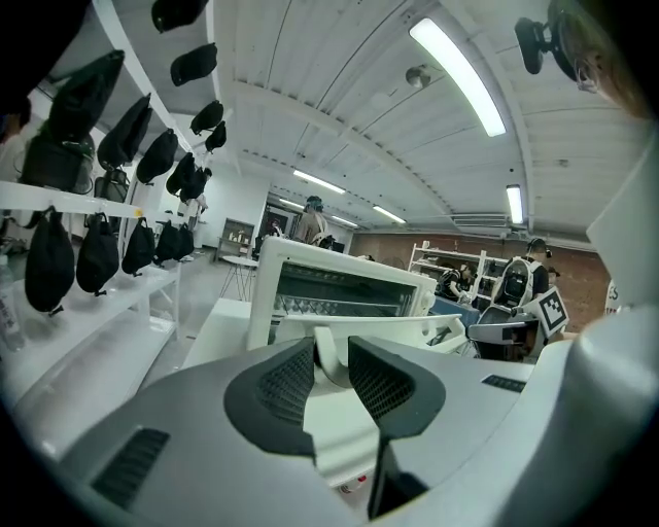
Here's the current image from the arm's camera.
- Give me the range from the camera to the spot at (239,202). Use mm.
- approx. 3935 millimetres
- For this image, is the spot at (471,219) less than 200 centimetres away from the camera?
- no
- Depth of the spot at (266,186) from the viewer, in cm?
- approx. 416.2 centimetres
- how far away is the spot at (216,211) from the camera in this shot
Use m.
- approx. 3.701 metres
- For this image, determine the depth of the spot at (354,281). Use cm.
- approx. 29.4 centimetres
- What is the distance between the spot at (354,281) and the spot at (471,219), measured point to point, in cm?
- approx. 445.3 centimetres
